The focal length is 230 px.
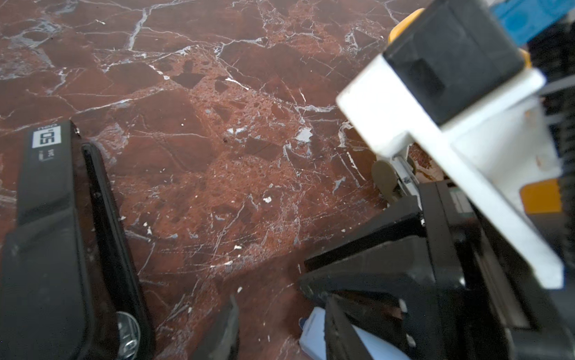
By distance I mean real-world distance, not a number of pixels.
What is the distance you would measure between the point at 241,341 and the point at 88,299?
0.085 meters

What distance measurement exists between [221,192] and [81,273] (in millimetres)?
100

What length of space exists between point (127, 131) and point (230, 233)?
12.2 cm

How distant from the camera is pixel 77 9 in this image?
0.841 ft

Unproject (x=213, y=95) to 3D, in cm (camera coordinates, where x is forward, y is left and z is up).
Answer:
(23.2, 7.6, 8.0)

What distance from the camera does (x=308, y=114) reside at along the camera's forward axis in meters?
0.246

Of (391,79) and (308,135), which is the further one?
(308,135)

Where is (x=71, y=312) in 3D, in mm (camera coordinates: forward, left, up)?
(80, 77, -44)

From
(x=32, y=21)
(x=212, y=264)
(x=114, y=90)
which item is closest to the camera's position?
(x=212, y=264)

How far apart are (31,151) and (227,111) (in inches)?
5.47

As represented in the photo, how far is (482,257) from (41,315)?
0.532 feet

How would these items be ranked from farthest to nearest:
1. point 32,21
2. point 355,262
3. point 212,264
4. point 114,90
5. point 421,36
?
point 32,21
point 114,90
point 212,264
point 355,262
point 421,36

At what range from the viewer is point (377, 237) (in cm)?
13.3

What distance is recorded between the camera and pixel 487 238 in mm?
97

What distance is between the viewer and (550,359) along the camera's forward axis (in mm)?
61

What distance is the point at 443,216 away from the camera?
0.364 feet

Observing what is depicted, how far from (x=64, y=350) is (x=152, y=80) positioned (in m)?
0.218

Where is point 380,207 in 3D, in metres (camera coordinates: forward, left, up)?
(0.206, -0.080, -0.022)

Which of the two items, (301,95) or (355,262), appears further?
(301,95)

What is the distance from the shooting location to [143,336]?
12.2 cm

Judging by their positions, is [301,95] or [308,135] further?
[301,95]

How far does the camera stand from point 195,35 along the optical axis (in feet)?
0.903

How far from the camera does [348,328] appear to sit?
0.248 feet
